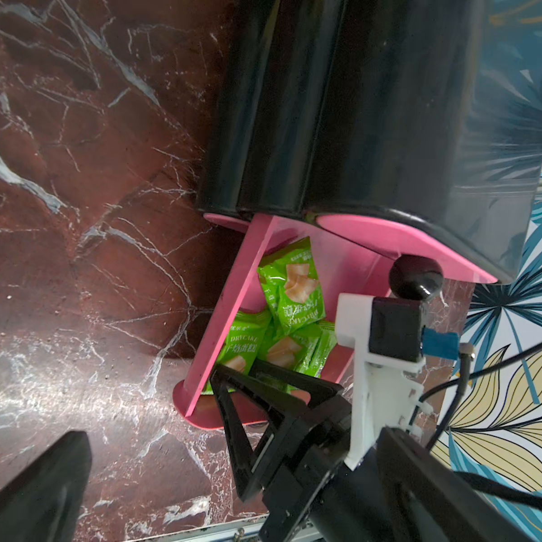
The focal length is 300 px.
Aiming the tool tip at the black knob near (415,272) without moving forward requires 113 mm to the right and 3 mm up.
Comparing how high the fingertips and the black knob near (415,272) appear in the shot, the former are lower.
